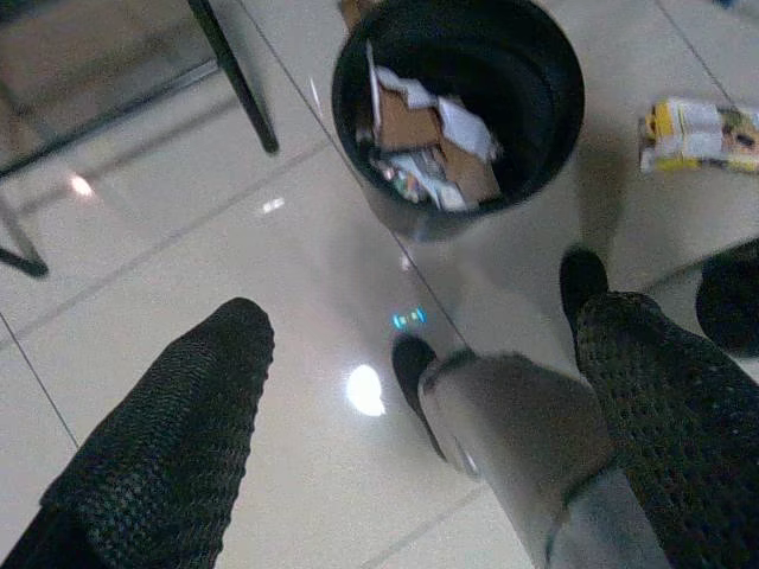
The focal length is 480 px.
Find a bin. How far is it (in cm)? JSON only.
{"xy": [499, 53], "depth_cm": 57.1}
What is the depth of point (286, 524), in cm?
65.7
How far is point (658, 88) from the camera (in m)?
0.730
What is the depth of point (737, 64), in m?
0.735
